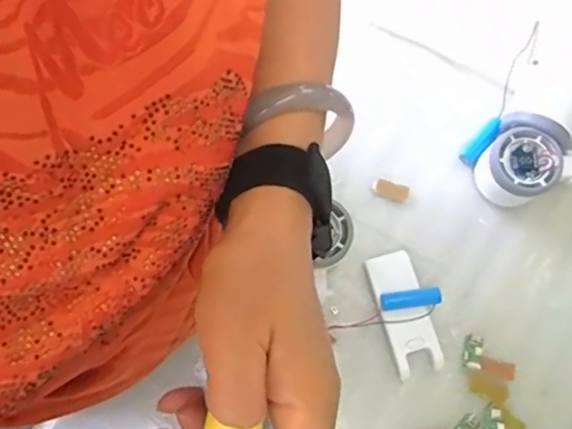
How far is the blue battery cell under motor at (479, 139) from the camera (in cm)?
52.0
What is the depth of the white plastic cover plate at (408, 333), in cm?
49.0
